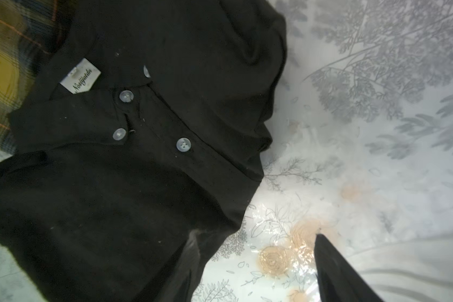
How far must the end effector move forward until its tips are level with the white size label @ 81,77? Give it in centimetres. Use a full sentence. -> In the pointing direction, the distance still to close between the jaws and the white size label @ 81,77 is 10.7 centimetres.
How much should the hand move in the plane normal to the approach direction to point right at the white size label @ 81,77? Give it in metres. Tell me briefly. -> Shift 0.157 metres left and 0.064 metres up.
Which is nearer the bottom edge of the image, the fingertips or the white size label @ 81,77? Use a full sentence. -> The fingertips are closer to the bottom edge than the white size label @ 81,77.
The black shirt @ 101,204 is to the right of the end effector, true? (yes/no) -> No.
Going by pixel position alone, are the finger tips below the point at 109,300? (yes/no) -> No.
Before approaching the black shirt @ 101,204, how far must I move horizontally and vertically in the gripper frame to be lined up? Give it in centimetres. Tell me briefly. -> Shift 13.2 centimetres left and 2.6 centimetres down.
